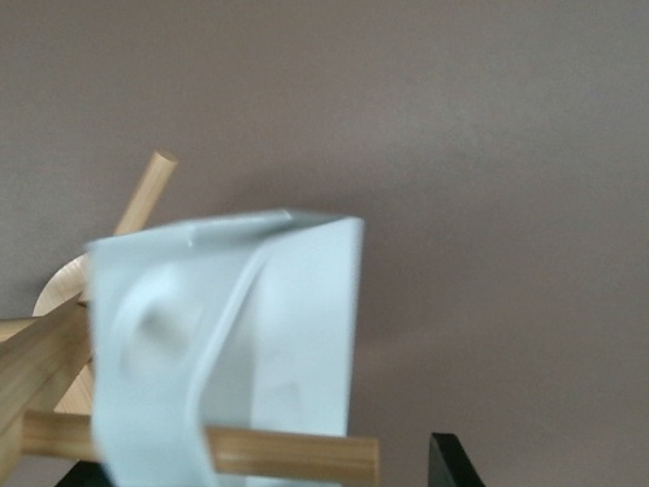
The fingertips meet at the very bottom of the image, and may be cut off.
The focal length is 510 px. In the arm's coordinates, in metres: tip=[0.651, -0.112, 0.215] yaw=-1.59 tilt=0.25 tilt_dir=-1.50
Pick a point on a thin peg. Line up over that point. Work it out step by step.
Thin peg: pixel (294, 453)
Spot straight below the gripper: (280, 463)
Gap right in the picture ≈ -0.007 m (measured parallel to the ground, though from here the point appears right of the landing spot)
Gap up in the picture ≈ 0.027 m
Picture right, in the arm's axes = (cos(yaw), sin(yaw)) = (cos(-1.59), sin(-1.59)) = (-0.019, -1.000)
Picture up, in the arm's axes = (-sin(yaw), cos(yaw)) = (1.000, -0.019)
Move = gap right × picture right + gap up × picture up = -0.007 × (-0.019, -1.000) + 0.027 × (1.000, -0.019) = (0.027, 0.006) m
Target = tip + move = (0.651, -0.112) + (0.027, 0.006) = (0.678, -0.106) m
Distance to move = √(0.027² + 0.006²) = 0.028 m
Lined up to begin with (within 0.02 m)? 0.028 ≥ 0.02, so no
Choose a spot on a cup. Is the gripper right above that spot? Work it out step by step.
Cup: pixel (271, 332)
Spot straight below the gripper: (280, 463)
Gap right in the picture ≈ -0.008 m
Gap up in the picture ≈ 0.050 m
Picture right, in the arm's axes = (cos(yaw), sin(yaw)) = (cos(-1.59), sin(-1.59)) = (-0.019, -1.000)
Picture up, in the arm's axes = (-sin(yaw), cos(yaw)) = (1.000, -0.019)
Move = gap right × picture right + gap up × picture up = -0.008 × (-0.019, -1.000) + 0.050 × (1.000, -0.019) = (0.050, 0.007) m
Target = tip + move = (0.651, -0.112) + (0.050, 0.007) = (0.701, -0.105) m
Distance to move = √(0.050² + 0.007²) = 0.050 m
Lined up (within 0.02 m)? 0.050 ≥ 0.02, so no
